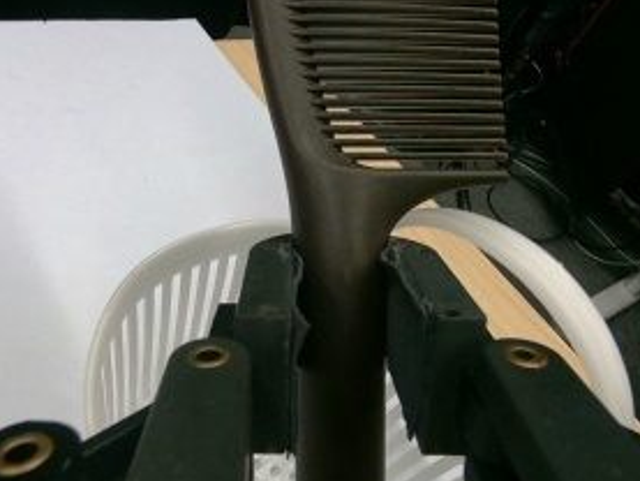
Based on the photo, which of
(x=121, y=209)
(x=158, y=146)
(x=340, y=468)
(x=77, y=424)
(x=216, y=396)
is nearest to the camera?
(x=216, y=396)

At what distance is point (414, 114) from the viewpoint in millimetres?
98

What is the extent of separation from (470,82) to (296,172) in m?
0.039

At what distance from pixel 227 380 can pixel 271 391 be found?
0.038 feet

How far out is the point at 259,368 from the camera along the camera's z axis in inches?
2.85

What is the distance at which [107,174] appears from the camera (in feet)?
0.916

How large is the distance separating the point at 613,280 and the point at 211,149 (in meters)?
1.478

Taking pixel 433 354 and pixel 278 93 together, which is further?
pixel 278 93

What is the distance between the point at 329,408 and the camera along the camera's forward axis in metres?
0.090

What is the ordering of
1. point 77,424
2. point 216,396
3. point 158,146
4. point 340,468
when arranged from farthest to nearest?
point 158,146
point 77,424
point 340,468
point 216,396

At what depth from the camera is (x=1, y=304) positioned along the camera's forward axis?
210 millimetres

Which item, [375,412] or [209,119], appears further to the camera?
[209,119]

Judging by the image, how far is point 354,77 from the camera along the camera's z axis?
0.097 m

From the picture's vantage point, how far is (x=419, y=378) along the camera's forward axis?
7.6 cm

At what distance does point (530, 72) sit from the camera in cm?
168.5

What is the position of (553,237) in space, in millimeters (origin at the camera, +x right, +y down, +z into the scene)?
(693, -10, 1526)

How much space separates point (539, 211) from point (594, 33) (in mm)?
530

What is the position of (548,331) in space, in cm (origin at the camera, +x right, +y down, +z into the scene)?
(15.0, 6.0, 33.5)

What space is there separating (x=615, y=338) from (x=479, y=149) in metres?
1.431

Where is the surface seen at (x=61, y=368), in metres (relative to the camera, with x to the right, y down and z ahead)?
(-0.107, 0.053, 0.201)

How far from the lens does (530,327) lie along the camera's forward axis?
0.332 m

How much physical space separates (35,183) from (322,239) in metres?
0.227

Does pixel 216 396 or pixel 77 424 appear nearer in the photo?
pixel 216 396
